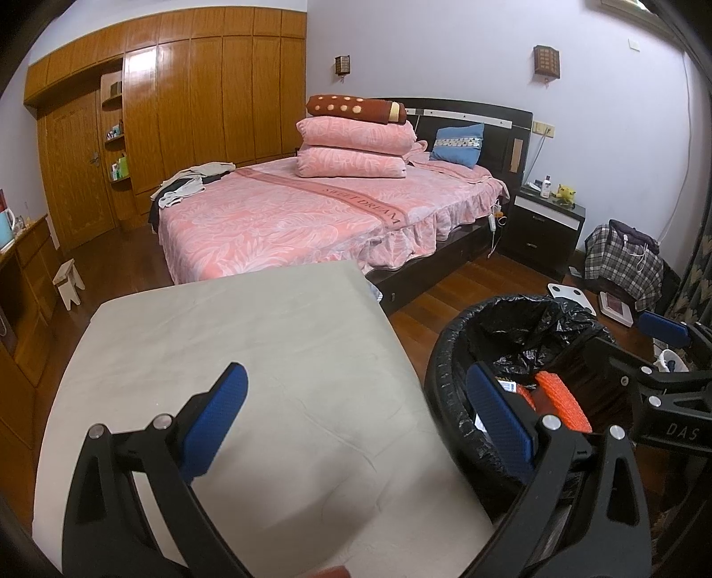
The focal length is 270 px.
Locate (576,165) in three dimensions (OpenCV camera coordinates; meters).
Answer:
(1.533, -0.888, 1.301)

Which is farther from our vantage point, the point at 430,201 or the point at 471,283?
the point at 471,283

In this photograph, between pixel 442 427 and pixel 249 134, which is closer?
pixel 442 427

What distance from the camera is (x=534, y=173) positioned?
1576mm

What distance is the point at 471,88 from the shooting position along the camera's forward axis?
1.606 meters

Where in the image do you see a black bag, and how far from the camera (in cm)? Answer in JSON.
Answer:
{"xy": [450, 356], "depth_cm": 32.4}

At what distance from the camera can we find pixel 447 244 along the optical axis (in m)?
1.243

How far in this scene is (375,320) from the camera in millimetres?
415

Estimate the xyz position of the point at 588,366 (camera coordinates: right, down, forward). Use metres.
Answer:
(0.390, 0.126, 0.328)

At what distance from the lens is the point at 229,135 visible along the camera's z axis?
2.618 metres

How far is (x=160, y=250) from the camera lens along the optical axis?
1.812 meters

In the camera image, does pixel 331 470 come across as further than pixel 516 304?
No

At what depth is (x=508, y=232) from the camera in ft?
5.285

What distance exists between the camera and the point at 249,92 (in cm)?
247.5

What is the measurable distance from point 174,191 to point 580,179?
8.707 feet

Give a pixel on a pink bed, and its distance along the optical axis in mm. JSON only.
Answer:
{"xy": [312, 214], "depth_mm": 930}

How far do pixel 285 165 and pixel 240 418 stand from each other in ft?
6.304

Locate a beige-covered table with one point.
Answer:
[232, 356]

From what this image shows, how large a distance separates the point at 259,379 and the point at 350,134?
4.308 ft

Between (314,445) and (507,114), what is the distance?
7.361 feet
